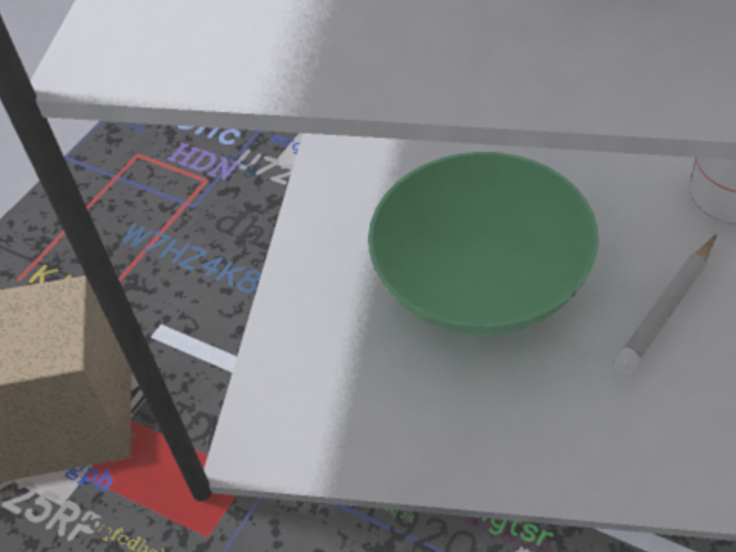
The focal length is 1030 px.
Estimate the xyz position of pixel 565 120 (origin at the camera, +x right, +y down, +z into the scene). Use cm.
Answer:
(6.9, -5.5, 35.9)

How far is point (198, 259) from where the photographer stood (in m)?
0.747

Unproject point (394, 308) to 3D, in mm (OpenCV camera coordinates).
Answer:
(18, 22, 694)

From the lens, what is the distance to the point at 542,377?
64.9 cm

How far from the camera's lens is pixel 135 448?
0.656 m

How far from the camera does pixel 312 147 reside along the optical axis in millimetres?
796

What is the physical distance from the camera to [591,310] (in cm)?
67.8

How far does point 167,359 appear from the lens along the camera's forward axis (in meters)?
0.696

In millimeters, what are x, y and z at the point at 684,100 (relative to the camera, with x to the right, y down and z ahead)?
(113, -63, 361)

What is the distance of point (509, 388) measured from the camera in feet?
2.122

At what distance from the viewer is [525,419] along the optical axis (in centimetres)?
63.2

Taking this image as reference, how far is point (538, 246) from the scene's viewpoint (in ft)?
2.315
